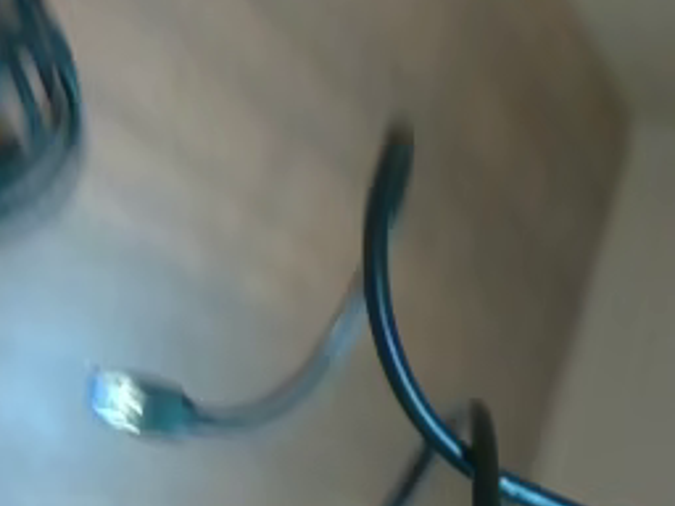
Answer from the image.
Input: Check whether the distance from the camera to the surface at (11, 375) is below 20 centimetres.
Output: no
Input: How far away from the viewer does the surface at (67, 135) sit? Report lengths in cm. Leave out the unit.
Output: 40.1
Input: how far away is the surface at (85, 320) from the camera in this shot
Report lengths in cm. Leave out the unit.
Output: 42.5
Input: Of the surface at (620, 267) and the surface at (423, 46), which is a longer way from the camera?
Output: surface at (620, 267)
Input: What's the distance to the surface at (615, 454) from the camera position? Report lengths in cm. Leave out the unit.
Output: 91.8
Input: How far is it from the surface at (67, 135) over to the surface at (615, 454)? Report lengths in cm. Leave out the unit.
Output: 72.4
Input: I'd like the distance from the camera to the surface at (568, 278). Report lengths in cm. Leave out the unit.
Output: 93.1
